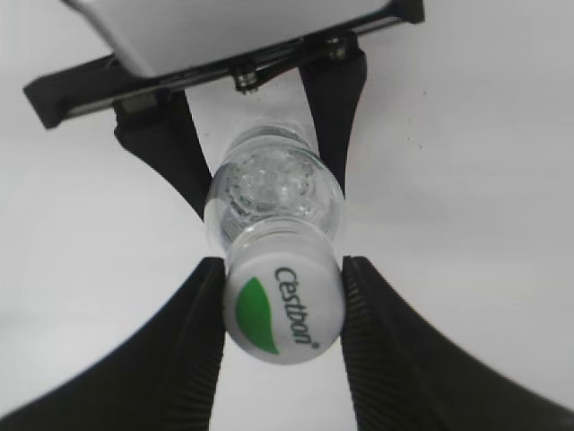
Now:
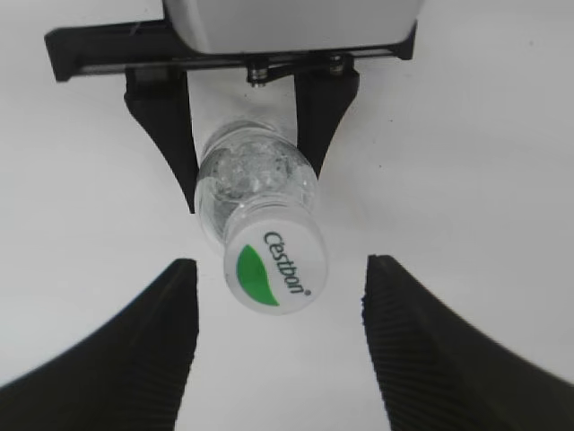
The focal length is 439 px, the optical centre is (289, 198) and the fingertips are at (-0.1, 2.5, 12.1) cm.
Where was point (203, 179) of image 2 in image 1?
[209, 202]
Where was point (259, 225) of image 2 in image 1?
[264, 259]
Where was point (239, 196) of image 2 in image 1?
[251, 216]
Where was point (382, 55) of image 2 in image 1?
[388, 24]
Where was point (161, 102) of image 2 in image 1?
[153, 130]
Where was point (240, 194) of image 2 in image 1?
[252, 214]
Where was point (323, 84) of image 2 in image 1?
[326, 75]
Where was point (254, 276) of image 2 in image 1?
[255, 317]
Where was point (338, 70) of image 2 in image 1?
[340, 54]
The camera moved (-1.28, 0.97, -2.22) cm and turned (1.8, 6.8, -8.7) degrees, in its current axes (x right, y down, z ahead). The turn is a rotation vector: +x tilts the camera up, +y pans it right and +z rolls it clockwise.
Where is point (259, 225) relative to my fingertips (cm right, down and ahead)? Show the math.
In image 1: (264, 259)
Lens distortion: small
Without the rotation = (264, 259) rotated by (-1.8, -6.8, 8.7) degrees = (201, 266)
Shift in x = 201 − 259 = -58 px
Pixels from centre = 201 − 289 = -88 px
Depth = (focal length × move right − pixels from centre × move ahead) ÷ shift = (439 × (-1.28) − (-88) × (-2.22)) ÷ (-58) = (-561.92 − 195.36) ÷ (-58) = -757.28 ÷ (-58) = 13.1 cm
Right of the camera = (x − centre x) × depth ÷ focal length = (259 − 289) × 13.1 ÷ 439 = -0.9 cm
Down from the camera = (y − centre y) × depth ÷ focal length = (225 − 198) × 13.1 ÷ 439 = 0.8 cm
Offset = (right, down, depth) − fingertips = (-0.9, 0.8, 13.1) − (-0.1, 2.5, 12.1) = (-0.8, -1.7, 1.0) cm
Would the fingertips close on that exact spot? no
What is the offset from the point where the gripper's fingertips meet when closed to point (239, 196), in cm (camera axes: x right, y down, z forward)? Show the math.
In image 1: (251, 216)
Lens distortion: small
Without the rotation = (251, 216) rotated by (-1.8, -6.8, 8.7) degrees = (194, 220)
Shift in x = 194 − 239 = -45 px
Pixels from centre = 194 − 289 = -95 px
Depth = (focal length × move right − pixels from centre × move ahead) ÷ shift = (439 × (-1.28) − (-95) × (-2.22)) ÷ (-45) = (-561.92 − 210.9) ÷ (-45) = -772.82 ÷ (-45) = 17.2 cm
Right of the camera = (x − centre x) × depth ÷ focal length = (239 − 289) × 17.2 ÷ 439 = -2.0 cm
Down from the camera = (y − centre y) × depth ÷ focal length = (196 − 198) × 17.2 ÷ 439 = -0.1 cm
Offset = (right, down, depth) − fingertips = (-2.0, -0.1, 17.2) − (-0.1, 2.5, 12.1) = (-1.9, -2.6, 5.1) cm
Would the fingertips close on that exact spot? no
